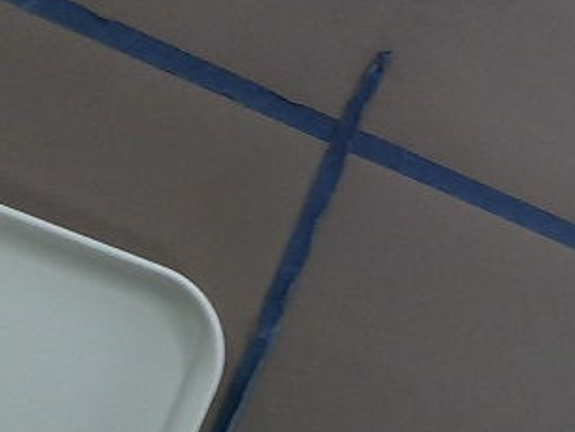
Q1. How far is the surface at [411, 404] located from the surface at [324, 290] (cm)? Round it.
A1. about 6 centimetres

Q2. I want to know how far the surface at [519, 63] is from the camera. I need it in cm. Round it.
A2. about 36 centimetres

Q3. Estimate the camera's range to the surface at [214, 215]. I need it in cm. Round it.
A3. about 34 centimetres

Q4. Say the depth of the surface at [57, 277]. I need it in cm. Round it.
A4. about 33 centimetres

Q5. Find the distance between the surface at [214, 215] and the surface at [57, 277]. I need it in cm. Round it.
A5. about 6 centimetres

Q6. What's the camera depth reading for the surface at [324, 290] (cm)? Round it.
A6. about 35 centimetres

Q7. Tell me the distance from the viewpoint to the surface at [470, 12]. I need it in cm. Round it.
A7. about 36 centimetres

